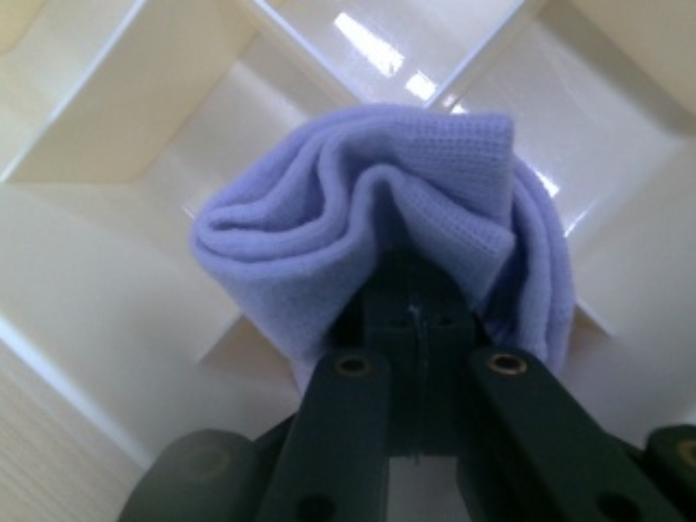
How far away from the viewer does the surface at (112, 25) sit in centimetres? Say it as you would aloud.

Fifteen centimetres.

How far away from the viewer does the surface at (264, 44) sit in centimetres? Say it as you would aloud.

Fourteen centimetres.

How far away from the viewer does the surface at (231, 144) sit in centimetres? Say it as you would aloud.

Fourteen centimetres.

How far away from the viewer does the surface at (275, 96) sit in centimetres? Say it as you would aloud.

Fourteen centimetres.

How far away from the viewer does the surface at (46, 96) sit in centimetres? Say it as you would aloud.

Fifteen centimetres.

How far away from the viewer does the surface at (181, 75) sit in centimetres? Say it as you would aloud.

Thirteen centimetres.

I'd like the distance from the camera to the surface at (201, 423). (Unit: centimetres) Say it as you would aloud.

Nine centimetres.

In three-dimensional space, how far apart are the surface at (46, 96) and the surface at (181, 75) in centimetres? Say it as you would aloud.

Six centimetres.

